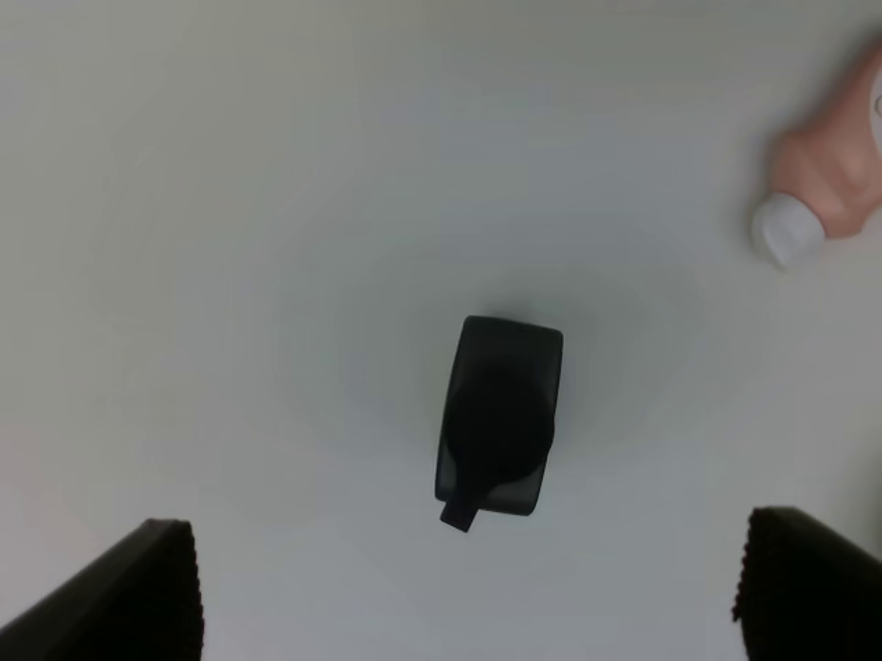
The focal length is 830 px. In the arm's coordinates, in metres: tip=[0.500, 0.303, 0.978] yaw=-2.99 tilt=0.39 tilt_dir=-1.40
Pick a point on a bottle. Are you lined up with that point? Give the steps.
Bottle: at (824, 198)
Where the gripper would land: (462, 437)
Error right in the image ≈ 0.150 m
Error up in the image ≈ 0.081 m
Image right, in the arm's axes = (cos(yaw), sin(yaw)) = (cos(-2.99), sin(-2.99)) = (-0.989, -0.151)
Image up, in the arm's axes = (-sin(yaw), cos(yaw)) = (0.151, -0.989)
Move = error right × image right + error up × image up = 0.150 × (-0.989, -0.151) + 0.081 × (0.151, -0.989) = (-0.136, -0.103) m
New position = tip + move = (0.500, 0.303) + (-0.136, -0.103) = (0.364, 0.200) m
Length of the move = √((-0.136)² + (-0.103)²) = 0.171 m
Lined up (within 0.02 m)? 0.171 ≥ 0.02, so no
